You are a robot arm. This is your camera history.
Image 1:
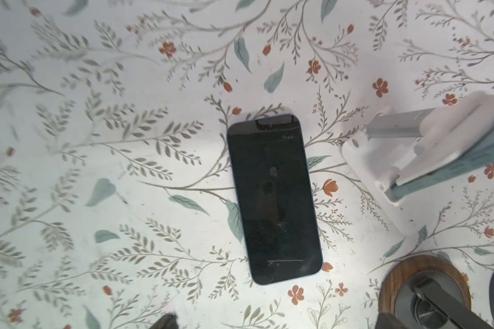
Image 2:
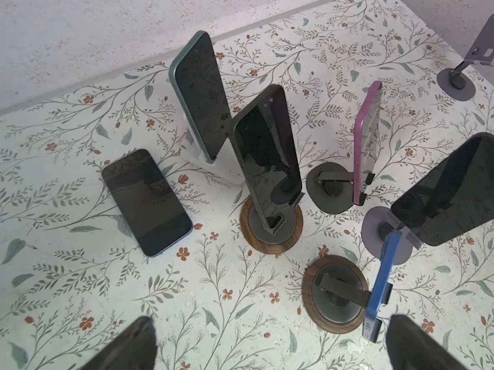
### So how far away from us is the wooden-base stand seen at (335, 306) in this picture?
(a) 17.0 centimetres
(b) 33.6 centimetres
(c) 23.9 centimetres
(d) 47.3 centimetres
b

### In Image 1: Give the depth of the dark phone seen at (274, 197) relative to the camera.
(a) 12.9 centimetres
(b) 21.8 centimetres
b

